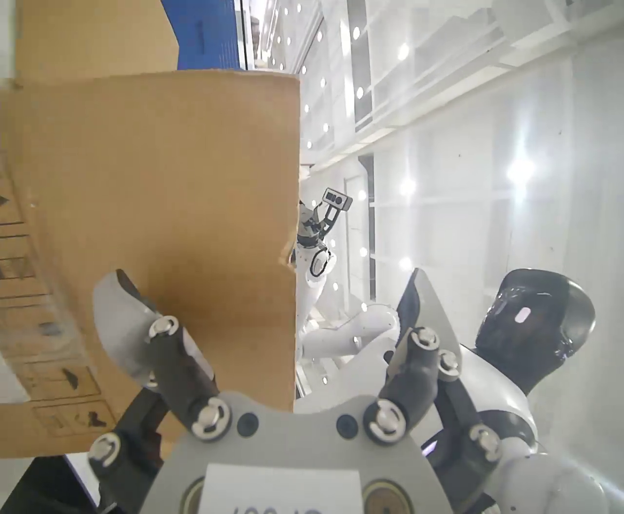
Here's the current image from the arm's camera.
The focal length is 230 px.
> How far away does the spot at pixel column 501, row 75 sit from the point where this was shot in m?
Roughly 3.44 metres
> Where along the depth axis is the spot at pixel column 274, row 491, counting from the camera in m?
Roughly 0.04 metres
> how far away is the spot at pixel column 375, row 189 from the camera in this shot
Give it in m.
Roughly 5.16 metres
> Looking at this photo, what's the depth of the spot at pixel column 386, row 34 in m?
Roughly 3.72 metres
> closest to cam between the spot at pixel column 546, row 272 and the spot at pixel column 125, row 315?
The spot at pixel column 125, row 315
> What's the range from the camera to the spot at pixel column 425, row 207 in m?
Roughly 4.42 metres
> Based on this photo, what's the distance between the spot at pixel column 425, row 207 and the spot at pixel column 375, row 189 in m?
Roughly 1.18 metres
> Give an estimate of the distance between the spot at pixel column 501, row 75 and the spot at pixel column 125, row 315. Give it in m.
Roughly 5.64 metres
